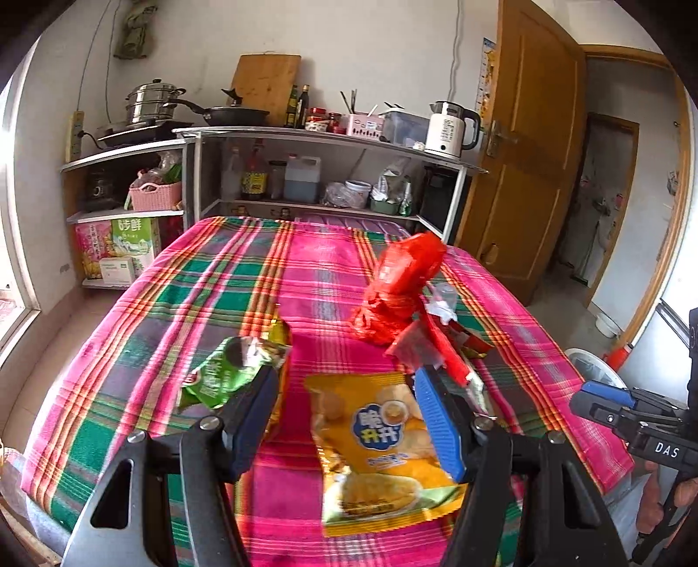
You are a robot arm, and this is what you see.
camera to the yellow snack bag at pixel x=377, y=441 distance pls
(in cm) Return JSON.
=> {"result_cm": 16.5}
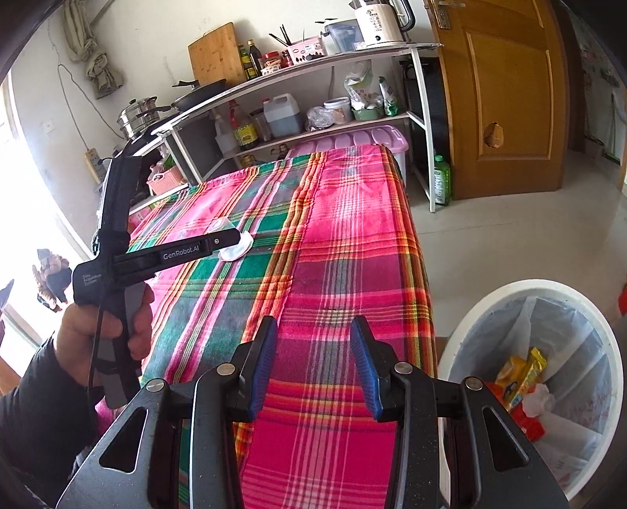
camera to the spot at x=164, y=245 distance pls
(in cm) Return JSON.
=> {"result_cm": 15.3}
